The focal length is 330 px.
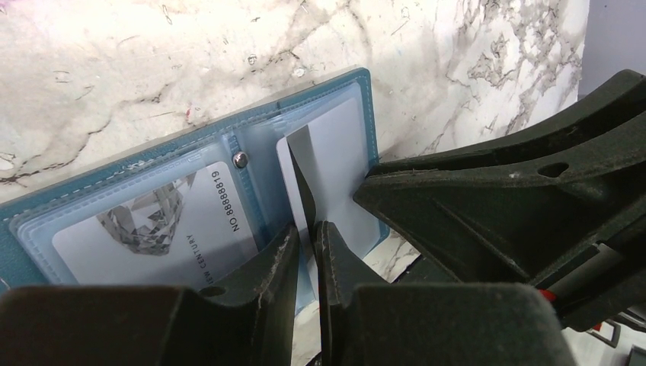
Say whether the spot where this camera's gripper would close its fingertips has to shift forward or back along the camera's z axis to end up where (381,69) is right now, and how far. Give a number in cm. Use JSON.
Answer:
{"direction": "forward", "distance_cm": 2.9}

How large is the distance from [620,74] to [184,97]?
17.4 centimetres

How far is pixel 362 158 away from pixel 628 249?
0.11 meters

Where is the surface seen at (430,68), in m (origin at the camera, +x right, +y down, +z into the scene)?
(0.066, -0.075, 0.209)

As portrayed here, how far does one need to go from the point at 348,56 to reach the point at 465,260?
110 millimetres

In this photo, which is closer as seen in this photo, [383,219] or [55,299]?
[55,299]

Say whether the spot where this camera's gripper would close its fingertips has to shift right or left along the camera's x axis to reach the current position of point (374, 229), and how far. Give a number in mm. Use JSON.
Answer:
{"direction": "right", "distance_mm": 35}

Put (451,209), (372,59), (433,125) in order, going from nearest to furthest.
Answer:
(451,209) → (372,59) → (433,125)

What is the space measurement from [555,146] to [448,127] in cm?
10.3

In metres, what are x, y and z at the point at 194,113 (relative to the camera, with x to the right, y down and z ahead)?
(-0.047, -0.026, 0.116)

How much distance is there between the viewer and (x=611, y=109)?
5.09 inches

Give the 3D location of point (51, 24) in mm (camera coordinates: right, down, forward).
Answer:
(-73, -43, 87)

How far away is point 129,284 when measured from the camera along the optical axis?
0.11 meters

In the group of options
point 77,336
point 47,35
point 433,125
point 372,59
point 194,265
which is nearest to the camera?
point 77,336

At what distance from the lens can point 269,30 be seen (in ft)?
0.42

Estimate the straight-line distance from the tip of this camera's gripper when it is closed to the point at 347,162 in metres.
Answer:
0.04

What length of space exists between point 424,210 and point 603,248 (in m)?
0.06

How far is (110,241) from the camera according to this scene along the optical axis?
0.10 meters

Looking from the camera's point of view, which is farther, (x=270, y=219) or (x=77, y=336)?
(x=270, y=219)

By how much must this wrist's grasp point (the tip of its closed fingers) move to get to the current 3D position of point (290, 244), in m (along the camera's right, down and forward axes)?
(-0.005, 0.001, -0.034)

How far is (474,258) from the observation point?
0.473 ft

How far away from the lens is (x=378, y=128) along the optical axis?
7.34 inches

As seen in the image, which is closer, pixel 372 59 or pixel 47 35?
pixel 47 35

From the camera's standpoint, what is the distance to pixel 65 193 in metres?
0.09

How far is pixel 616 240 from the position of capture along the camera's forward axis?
11.4 centimetres

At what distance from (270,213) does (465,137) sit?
0.19 meters

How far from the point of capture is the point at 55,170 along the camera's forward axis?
0.09 meters
